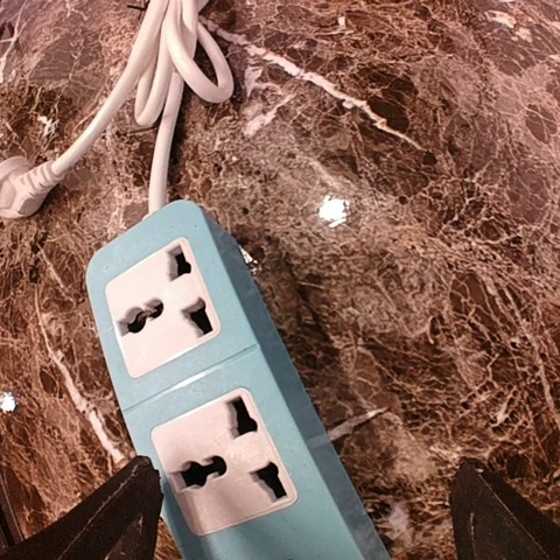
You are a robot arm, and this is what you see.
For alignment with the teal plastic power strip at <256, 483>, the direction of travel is left.
